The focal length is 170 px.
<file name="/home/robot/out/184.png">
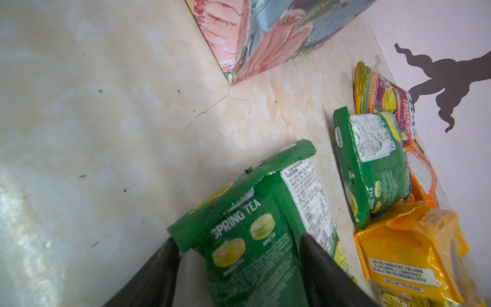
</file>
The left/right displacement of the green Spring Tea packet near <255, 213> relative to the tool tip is 11 mm right.
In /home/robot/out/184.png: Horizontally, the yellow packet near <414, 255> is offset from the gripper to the right.
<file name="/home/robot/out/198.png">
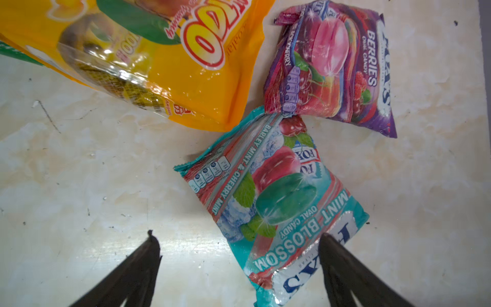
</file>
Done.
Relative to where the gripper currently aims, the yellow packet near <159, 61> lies 48 mm left and 83 mm up.
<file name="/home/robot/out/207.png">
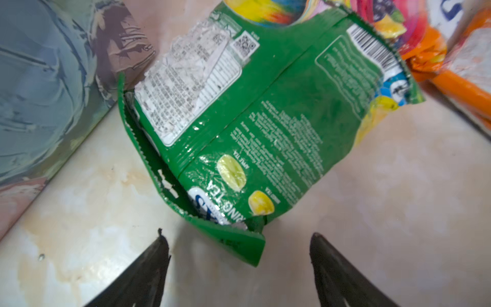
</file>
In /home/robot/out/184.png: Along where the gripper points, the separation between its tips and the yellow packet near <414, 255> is 38 mm.
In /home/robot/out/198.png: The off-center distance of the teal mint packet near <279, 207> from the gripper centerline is 35 mm right.
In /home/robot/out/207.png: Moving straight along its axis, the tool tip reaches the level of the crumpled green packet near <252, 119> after 22 mm.
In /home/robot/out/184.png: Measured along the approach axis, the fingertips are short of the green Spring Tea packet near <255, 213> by 7 mm.
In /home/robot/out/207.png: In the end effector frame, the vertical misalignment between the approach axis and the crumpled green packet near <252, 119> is 59 mm up.
